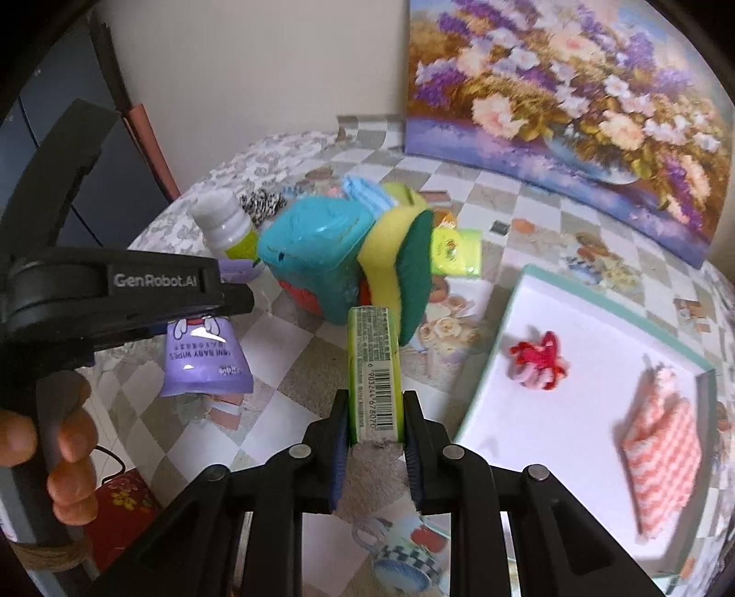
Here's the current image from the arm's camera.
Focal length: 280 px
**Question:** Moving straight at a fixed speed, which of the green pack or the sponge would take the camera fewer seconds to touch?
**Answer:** the green pack

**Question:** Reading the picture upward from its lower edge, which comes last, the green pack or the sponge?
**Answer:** the sponge

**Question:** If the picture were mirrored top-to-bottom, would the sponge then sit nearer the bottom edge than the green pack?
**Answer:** yes

